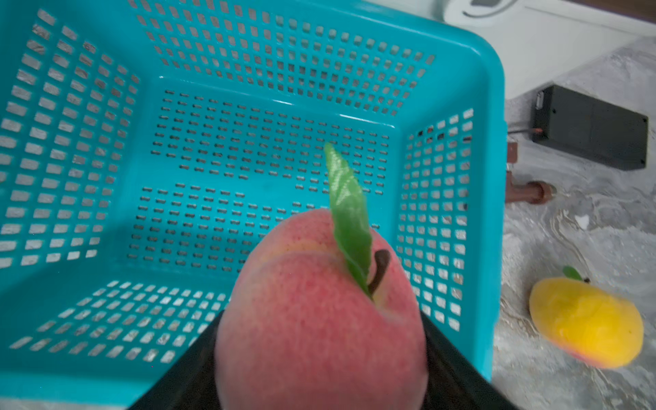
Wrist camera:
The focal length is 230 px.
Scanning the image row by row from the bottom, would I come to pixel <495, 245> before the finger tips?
no

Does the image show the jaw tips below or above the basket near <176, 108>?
below

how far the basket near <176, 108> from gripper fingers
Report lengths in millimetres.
250mm

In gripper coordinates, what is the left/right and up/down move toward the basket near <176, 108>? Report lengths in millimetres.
153mm to the left, then 54mm up

